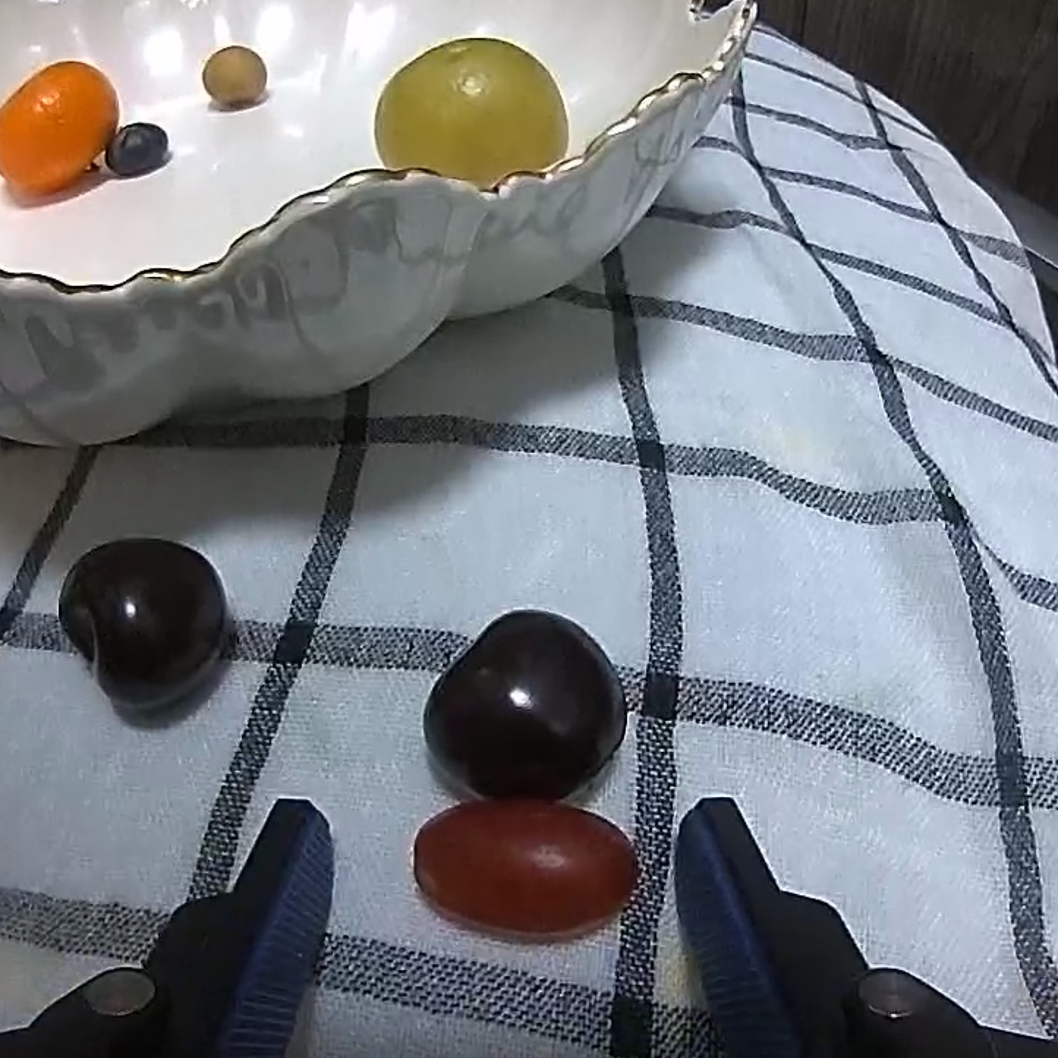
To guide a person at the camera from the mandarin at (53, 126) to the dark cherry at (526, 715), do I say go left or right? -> Right
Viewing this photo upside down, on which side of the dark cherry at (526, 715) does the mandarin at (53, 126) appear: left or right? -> Right
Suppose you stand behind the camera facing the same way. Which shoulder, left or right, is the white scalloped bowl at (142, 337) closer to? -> Left
